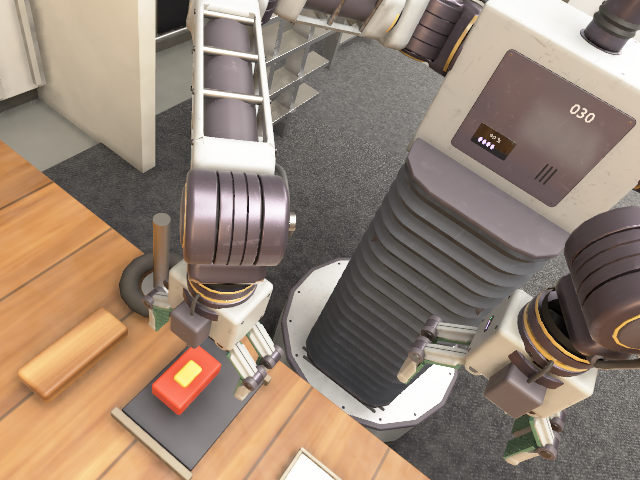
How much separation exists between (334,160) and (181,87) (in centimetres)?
88.4

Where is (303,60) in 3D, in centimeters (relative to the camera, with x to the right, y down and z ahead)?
(-7.2, -78.4, 201.6)

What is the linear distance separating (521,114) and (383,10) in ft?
0.891

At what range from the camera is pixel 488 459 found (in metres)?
1.585

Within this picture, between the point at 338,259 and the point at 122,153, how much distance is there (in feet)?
3.455

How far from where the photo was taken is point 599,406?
6.065 feet

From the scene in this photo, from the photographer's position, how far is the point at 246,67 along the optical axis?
0.433m

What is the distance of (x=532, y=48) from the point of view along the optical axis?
67.6 centimetres

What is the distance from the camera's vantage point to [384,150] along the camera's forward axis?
2.506 metres

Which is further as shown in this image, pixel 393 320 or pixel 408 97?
pixel 408 97

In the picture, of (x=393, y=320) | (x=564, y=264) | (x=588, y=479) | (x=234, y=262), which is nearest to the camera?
(x=234, y=262)

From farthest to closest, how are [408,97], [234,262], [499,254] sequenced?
[408,97] → [499,254] → [234,262]

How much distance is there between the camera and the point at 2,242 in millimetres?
701

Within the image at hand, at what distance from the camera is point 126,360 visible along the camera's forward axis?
25.37 inches

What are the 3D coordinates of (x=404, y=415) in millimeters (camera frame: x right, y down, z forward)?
(242, 503, 1323)

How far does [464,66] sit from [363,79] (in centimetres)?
227.8

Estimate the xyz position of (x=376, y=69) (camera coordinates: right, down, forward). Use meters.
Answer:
(0.370, -1.117, 3.023)

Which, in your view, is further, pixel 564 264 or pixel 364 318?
pixel 564 264

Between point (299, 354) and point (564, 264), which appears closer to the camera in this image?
point (299, 354)

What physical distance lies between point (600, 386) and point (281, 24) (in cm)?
192.3

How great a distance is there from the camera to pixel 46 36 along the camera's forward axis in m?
1.770

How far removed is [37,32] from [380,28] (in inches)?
65.56

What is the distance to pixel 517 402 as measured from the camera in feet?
1.169
